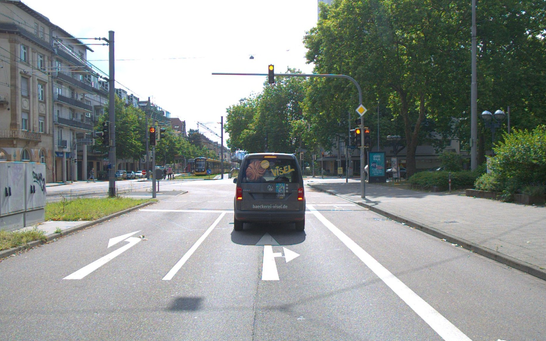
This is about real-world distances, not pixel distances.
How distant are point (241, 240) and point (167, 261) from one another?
99.3 inches

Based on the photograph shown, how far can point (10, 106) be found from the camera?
50062 millimetres

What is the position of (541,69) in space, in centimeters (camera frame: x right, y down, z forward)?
(2210, -794, 3898)

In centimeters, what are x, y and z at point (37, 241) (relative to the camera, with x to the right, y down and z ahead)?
(-446, 128, 908)

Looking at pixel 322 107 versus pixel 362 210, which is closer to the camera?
pixel 362 210

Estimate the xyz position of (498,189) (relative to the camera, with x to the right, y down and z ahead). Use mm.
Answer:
(8640, 698, 18176)

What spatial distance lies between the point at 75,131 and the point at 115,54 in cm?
4926

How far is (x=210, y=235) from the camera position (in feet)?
34.9

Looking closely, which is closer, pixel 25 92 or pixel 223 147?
pixel 25 92

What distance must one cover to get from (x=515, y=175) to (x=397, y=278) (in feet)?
41.1

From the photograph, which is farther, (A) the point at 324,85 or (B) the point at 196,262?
(A) the point at 324,85

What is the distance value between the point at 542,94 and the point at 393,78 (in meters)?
11.6

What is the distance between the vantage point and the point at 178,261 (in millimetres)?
7709

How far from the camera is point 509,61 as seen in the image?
3640cm

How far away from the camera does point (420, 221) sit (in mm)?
12534

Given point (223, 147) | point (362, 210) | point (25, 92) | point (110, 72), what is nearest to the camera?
point (362, 210)

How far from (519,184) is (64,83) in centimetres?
5885

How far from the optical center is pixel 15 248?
27.4 ft

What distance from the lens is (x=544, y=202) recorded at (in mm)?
15778

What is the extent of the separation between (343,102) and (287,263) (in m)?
34.5

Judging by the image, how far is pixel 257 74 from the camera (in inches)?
875

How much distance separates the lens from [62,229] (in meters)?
10.6

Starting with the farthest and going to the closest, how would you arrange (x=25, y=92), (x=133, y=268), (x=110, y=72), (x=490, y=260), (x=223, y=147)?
(x=223, y=147) > (x=25, y=92) > (x=110, y=72) > (x=490, y=260) > (x=133, y=268)
